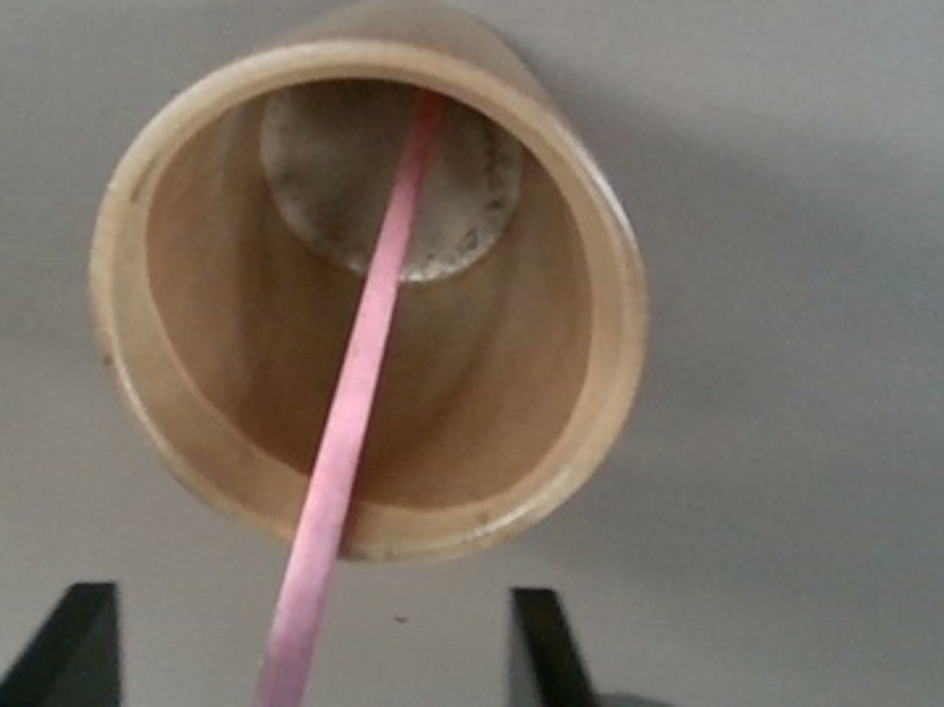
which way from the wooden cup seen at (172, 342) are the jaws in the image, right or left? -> right
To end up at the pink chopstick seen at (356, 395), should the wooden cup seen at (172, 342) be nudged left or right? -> right
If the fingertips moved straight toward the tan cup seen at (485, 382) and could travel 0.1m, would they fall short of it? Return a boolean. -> false
